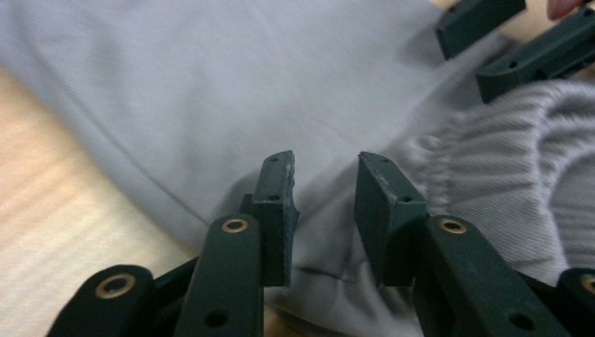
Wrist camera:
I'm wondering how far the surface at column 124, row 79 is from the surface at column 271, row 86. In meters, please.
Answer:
0.061 meters.
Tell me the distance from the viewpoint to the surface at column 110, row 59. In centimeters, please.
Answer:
12.1 centimeters.
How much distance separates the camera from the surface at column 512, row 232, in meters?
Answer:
0.095 meters.
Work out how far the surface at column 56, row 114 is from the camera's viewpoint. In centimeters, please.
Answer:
11.3 centimeters.
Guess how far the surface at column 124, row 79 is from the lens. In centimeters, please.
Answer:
11.8 centimeters.
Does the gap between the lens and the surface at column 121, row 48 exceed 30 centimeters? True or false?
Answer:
False.
